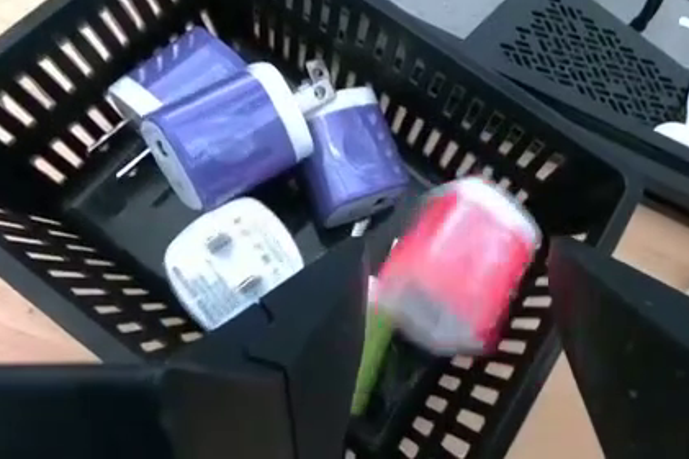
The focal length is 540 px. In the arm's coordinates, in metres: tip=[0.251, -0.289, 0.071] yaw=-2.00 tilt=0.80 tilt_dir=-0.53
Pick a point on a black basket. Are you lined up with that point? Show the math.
Black basket: at (76, 20)
Spot straight below the gripper: (440, 285)
Error right in the image ≈ -0.098 m
Error up in the image ≈ 0.066 m
Image right, in the arm's axes = (cos(yaw), sin(yaw)) = (cos(-2.00), sin(-2.00)) = (-0.416, -0.909)
Image up, in the arm's axes = (-sin(yaw), cos(yaw)) = (0.909, -0.416)
Move = error right × image right + error up × image up = -0.098 × (-0.416, -0.909) + 0.066 × (0.909, -0.416) = (0.101, 0.062) m
Goal = tip + move = (0.251, -0.289) + (0.101, 0.062) = (0.352, -0.227) m
Length of the move = √(0.101² + 0.062²) = 0.119 m
Lined up (within 0.02 m)? 0.119 ≥ 0.02, so no
